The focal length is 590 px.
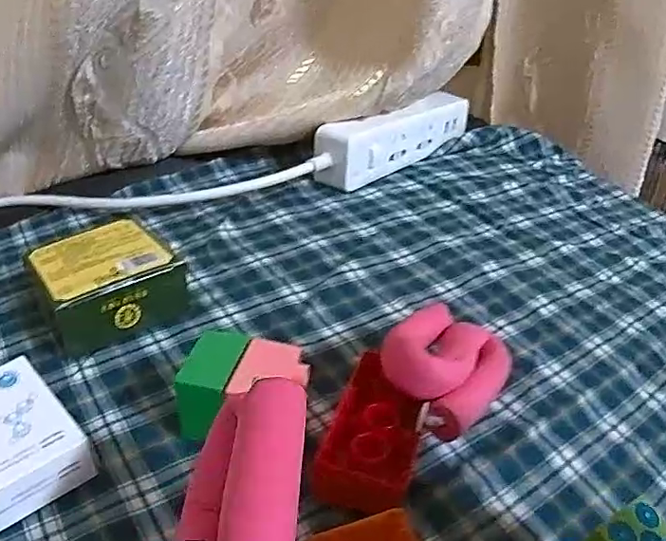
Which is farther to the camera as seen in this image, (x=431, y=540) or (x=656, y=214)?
(x=656, y=214)

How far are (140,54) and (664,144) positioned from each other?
60.7 cm

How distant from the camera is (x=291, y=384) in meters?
0.132

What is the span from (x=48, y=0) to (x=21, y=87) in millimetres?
66

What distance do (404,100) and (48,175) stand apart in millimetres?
266

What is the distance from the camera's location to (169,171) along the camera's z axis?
42.3 centimetres

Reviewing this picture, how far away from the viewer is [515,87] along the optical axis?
2.042ft

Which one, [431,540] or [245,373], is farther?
[245,373]

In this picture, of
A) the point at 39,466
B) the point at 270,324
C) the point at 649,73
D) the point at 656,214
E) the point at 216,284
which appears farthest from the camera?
the point at 649,73

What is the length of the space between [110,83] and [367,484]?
299 mm

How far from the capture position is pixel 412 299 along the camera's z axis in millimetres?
307

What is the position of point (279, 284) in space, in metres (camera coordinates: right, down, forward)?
(-0.028, 0.007, 0.310)

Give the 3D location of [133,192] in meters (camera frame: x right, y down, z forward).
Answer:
(-0.140, -0.060, 0.400)

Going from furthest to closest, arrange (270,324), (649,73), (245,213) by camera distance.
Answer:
(649,73) → (245,213) → (270,324)

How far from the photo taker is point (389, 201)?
0.408 m

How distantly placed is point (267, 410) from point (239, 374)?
0.269 feet

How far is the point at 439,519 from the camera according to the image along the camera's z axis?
191mm

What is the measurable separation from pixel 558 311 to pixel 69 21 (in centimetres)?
32.3

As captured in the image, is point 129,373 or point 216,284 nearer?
point 129,373

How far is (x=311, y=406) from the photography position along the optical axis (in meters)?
0.234

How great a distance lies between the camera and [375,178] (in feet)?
1.433

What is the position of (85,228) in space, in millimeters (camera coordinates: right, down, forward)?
(-160, -33, 361)

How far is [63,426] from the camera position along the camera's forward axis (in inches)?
7.47
